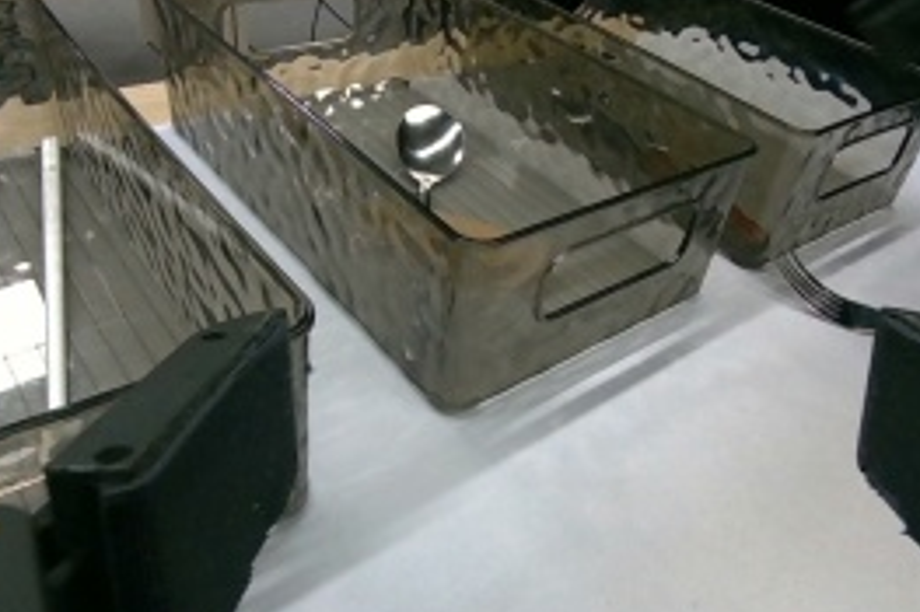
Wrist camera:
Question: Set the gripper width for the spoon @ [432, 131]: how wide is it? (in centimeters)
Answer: Around 3.2cm, I'd say.

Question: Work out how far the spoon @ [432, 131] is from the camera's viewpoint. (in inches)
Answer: I'd estimate 15.4in.

